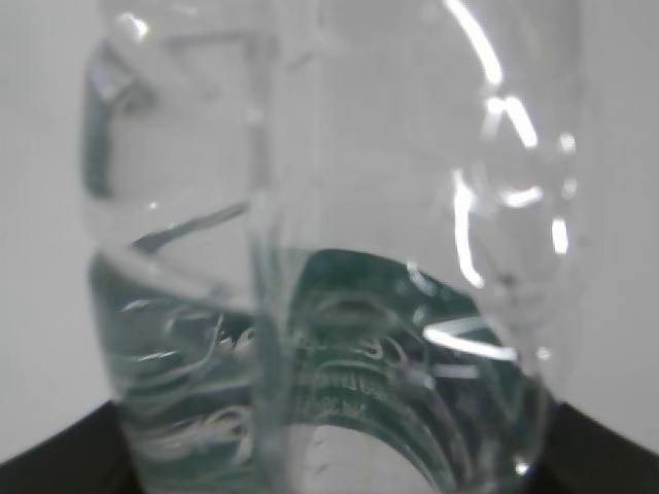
**Distance of the point at (637, 368) from the lens? In mm, please. Number only.**
267

**Depth to the point at (11, 136), please. In mm, please. Number only.**
338

**Give me the range from the camera to the point at (620, 451). In mm, please. Number only.**
68

**How far does the point at (3, 422) lie from the point of view of this shot? In mm, please. Number only.**
322

